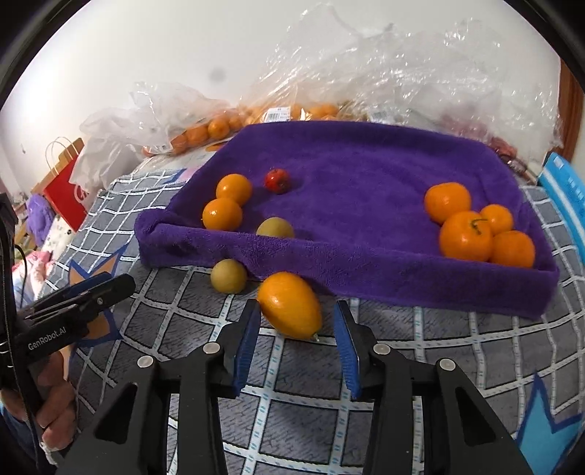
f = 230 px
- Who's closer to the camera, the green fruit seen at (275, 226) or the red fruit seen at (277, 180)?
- I'd say the green fruit.
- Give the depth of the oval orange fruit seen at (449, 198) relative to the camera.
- I'd say 14.1 cm.
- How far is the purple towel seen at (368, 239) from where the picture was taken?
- Roughly 16.2 cm from the viewpoint.
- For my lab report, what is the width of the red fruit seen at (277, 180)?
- About 2.4 cm.
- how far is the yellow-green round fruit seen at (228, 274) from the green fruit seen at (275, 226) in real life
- They're about 4.4 cm apart.
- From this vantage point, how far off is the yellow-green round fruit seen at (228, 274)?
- Around 14.1 cm.
